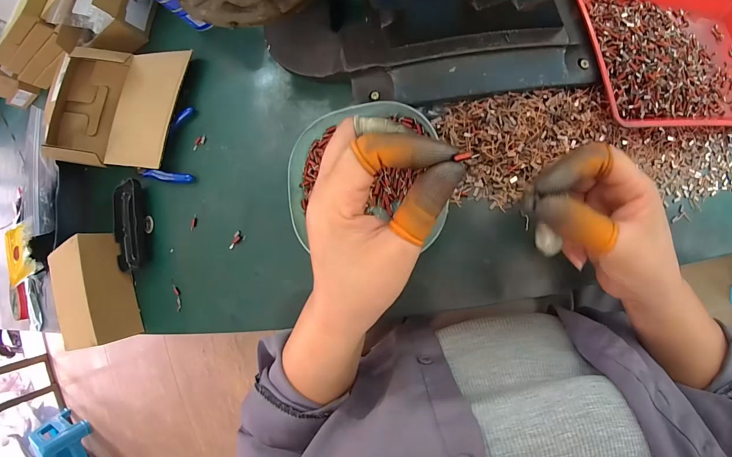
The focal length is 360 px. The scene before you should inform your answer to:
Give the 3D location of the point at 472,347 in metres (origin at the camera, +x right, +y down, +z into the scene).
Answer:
(0.083, 0.097, 0.268)

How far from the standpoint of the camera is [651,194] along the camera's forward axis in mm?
161

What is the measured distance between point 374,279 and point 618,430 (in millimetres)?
161

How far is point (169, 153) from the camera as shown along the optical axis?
0.39 m

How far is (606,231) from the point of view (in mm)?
156

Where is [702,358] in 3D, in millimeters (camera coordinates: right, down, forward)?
(256, 104, 171)

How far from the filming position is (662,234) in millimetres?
158

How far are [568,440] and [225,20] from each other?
1.344ft

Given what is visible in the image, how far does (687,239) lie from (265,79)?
0.46 meters

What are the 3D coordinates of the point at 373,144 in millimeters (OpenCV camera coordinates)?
(3, -42, 177)

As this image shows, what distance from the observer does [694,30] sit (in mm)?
218

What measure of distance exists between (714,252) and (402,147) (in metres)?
0.33

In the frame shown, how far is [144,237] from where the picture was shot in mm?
393

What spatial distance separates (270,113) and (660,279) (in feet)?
1.20

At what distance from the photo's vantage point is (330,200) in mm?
184

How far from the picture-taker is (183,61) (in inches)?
14.23

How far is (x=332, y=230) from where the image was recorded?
0.19m
